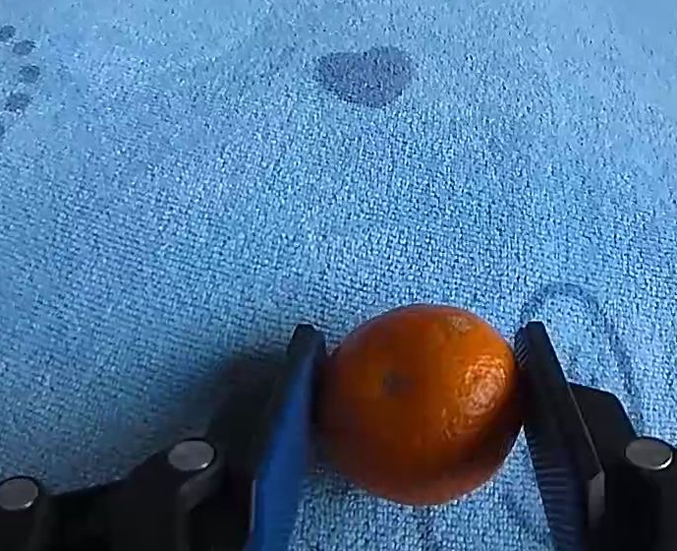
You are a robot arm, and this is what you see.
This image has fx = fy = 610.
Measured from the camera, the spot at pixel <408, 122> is 7 inches away.
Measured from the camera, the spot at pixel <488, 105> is 7 inches away.
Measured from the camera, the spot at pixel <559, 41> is 9 inches away.
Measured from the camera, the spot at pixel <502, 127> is 7 inches away.
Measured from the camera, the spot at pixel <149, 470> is 3 inches away.
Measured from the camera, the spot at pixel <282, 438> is 4 inches away.
